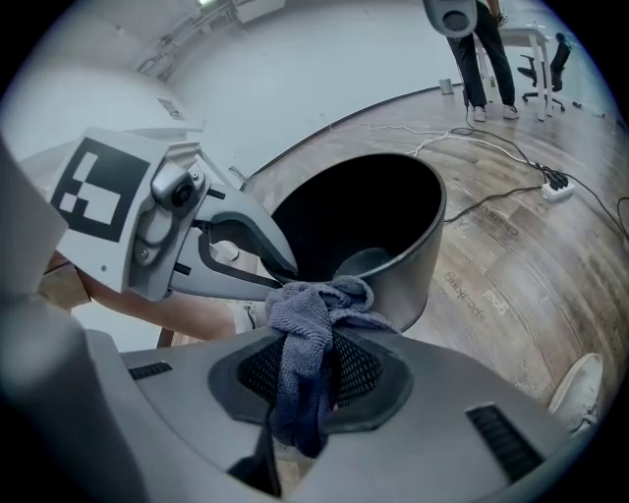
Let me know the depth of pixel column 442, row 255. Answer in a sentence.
Pixel column 442, row 255 has a depth from the camera of 27.5cm.
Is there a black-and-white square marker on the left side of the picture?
Yes, there is a black-and-white square marker on the left.
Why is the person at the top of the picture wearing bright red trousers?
The person's trousers are dark, not bright red.
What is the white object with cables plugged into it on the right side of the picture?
A power strip
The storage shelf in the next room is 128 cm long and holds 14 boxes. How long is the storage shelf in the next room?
The storage shelf is 128 cm long.
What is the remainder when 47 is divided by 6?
The remainder is 5.
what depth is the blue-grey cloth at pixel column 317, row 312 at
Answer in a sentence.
The z-distance from the camera to the blue-grey cloth at pixel column 317, row 312 is 8.7cm.
